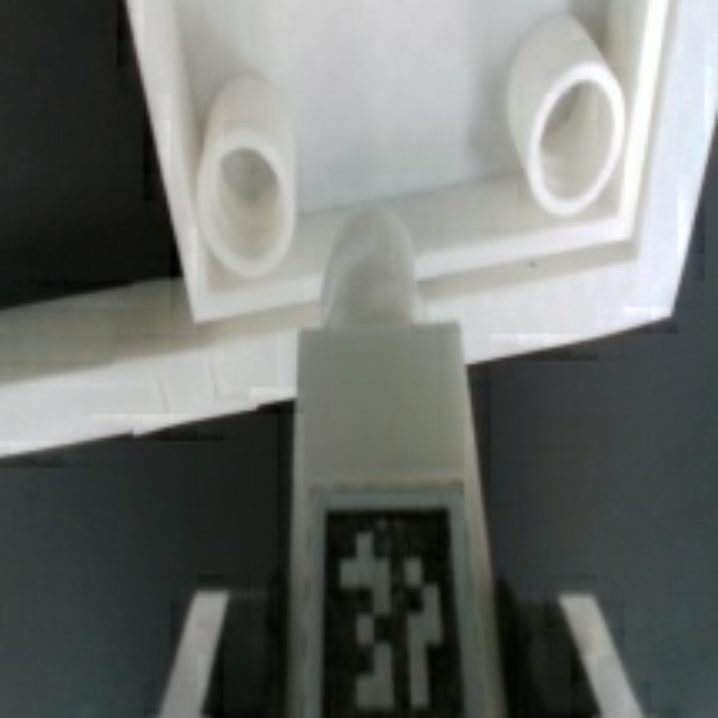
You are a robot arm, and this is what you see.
(1) From the camera, how far is the spot at pixel (512,255)? Round it. Tell me briefly.
Solution: Maybe 20cm.
(2) From the camera, how far is the spot at pixel (218,178)? Round it. Tell me briefly.
Solution: Maybe 19cm.
(3) From the camera, how far is the spot at pixel (285,322)? Round it. Tell me briefly.
Solution: Maybe 21cm.
(4) From the camera, how far is the spot at pixel (48,495)? Round it. Tell me briefly.
Solution: Maybe 27cm.
(5) From the camera, how far is the spot at pixel (75,168)? Round it. Tell me briefly.
Solution: Maybe 21cm.
